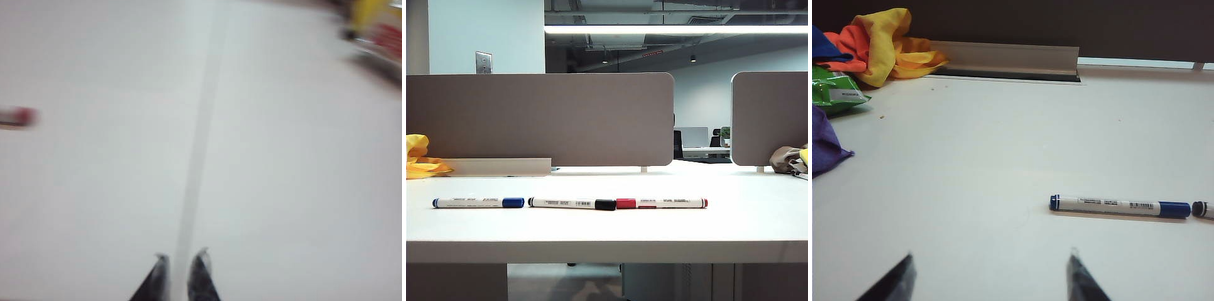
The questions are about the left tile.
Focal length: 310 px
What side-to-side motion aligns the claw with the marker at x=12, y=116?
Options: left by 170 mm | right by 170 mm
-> left by 170 mm
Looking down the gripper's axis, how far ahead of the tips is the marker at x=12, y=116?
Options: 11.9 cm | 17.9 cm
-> 17.9 cm
